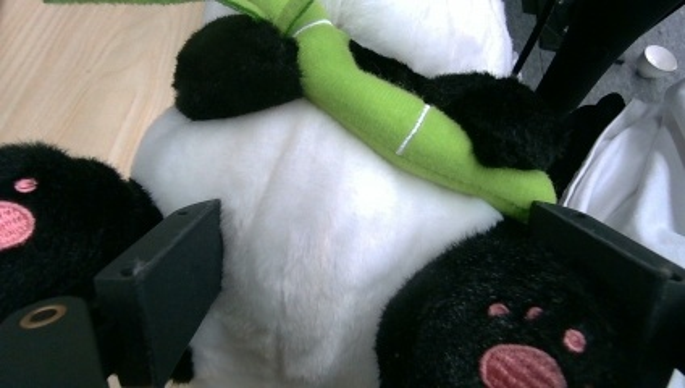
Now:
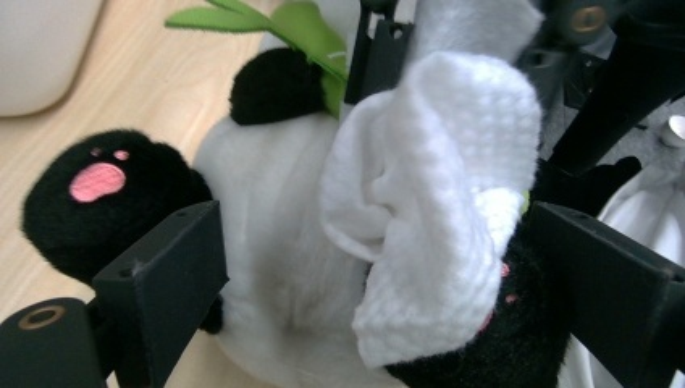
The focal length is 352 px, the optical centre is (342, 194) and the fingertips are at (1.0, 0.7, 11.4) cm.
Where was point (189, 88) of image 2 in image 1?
[118, 75]
